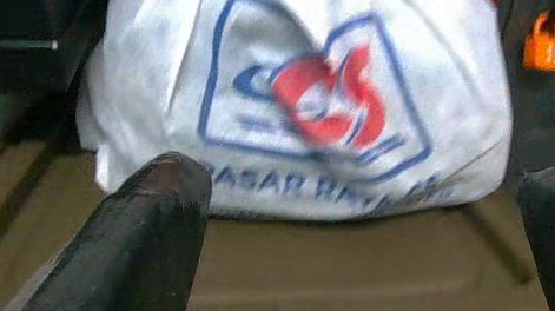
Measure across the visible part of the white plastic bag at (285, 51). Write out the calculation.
Real span ≈ 28.1 cm
Edge pixels: (100, 43), (503, 62)
Span in the image = sqrt((503 - 100)^2 + (62 - 43)^2) = 403 px
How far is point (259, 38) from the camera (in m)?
0.285
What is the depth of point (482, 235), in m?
0.327
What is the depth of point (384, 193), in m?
0.306
